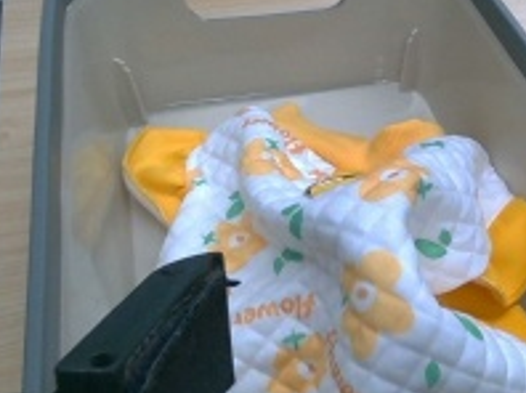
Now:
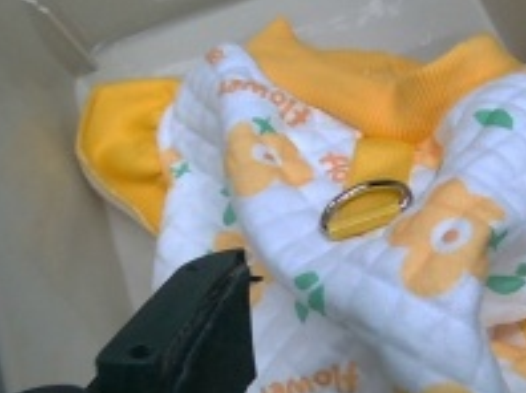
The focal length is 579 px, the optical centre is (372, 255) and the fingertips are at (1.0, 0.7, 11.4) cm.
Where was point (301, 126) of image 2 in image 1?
[298, 154]
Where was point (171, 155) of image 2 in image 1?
[195, 173]
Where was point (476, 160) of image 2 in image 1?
[416, 153]
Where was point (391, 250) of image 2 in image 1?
[352, 183]
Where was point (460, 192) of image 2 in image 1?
[403, 161]
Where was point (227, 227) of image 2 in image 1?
[227, 219]
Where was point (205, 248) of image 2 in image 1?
[207, 233]
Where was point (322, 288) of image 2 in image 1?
[302, 210]
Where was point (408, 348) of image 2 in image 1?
[357, 230]
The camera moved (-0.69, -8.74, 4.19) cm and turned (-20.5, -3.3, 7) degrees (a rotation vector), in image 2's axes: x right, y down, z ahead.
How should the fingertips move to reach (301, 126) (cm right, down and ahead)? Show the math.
In image 1: (298, 154)
Lens distortion: small
With the camera's turn undone = (298, 154) rotated by (20.5, 3.3, -7) degrees = (297, -73)
Shift in y = -73 - 126 = -199 px
Pixels from centre = -73 - 255 = -328 px
Depth = (focal length * move down - pixels from centre * move ahead) / shift = (579 * (-8.74) - (-328) * 4.19) / (-199) = (-5060.46 - (-1374.32)) / (-199) = -3686.14 / (-199) = 18.5 cm
Right of the camera = (x - centre x) * depth / focal length = (301 - 372) * 18.5 / 579 = -2.3 cm
Down from the camera = (y - centre y) * depth / focal length = (126 - 255) * 18.5 / 579 = -4.1 cm
Offset = (right, down, depth) - fingertips = (-2.3, -4.1, 18.5) - (1.0, 0.7, 11.4) = (-3.3, -4.8, 7.1) cm
Would closing now pinch that exact spot? no
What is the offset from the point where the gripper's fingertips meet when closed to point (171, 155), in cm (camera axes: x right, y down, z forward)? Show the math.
In image 1: (195, 173)
Lens distortion: small
With the camera's turn undone = (195, 173) rotated by (20.5, 3.3, -7) degrees = (190, -32)
Shift in y = -32 - 155 = -187 px
Pixels from centre = -32 - 255 = -287 px
Depth = (focal length * move down - pixels from centre * move ahead) / shift = (579 * (-8.74) - (-287) * 4.19) / (-187) = (-5060.46 - (-1202.53)) / (-187) = -3857.93 / (-187) = 20.6 cm
Right of the camera = (x - centre x) * depth / focal length = (171 - 372) * 20.6 / 579 = -7.2 cm
Down from the camera = (y - centre y) * depth / focal length = (155 - 255) * 20.6 / 579 = -3.6 cm
Offset = (right, down, depth) - fingertips = (-7.2, -3.6, 20.6) - (1.0, 0.7, 11.4) = (-8.2, -4.3, 9.2) cm
Would closing now pinch that exact spot? no
